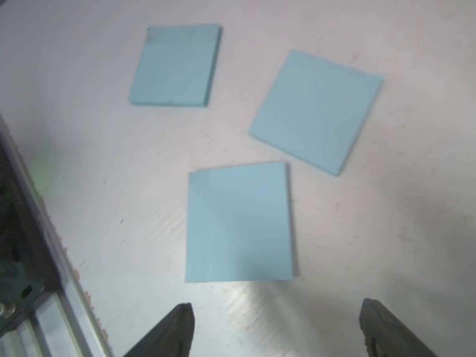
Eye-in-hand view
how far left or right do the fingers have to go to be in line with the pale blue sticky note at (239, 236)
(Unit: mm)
left 18 millimeters
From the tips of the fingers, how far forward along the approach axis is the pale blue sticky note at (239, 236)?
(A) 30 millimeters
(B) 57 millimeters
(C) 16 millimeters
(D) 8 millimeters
B
